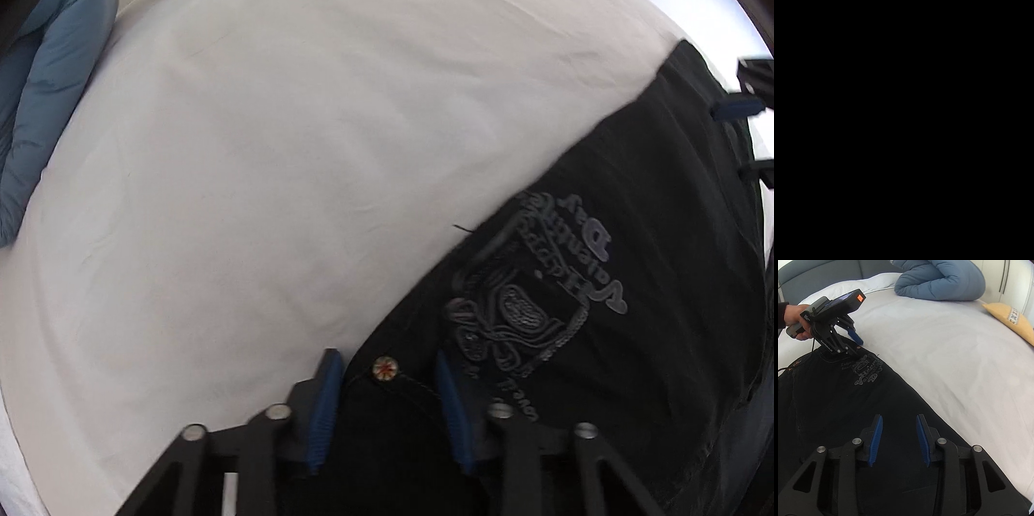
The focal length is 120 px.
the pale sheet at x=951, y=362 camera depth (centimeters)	23.8
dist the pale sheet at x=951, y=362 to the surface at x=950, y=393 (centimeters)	7.4
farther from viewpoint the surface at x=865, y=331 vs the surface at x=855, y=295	surface at x=865, y=331
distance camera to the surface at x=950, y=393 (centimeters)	20.1
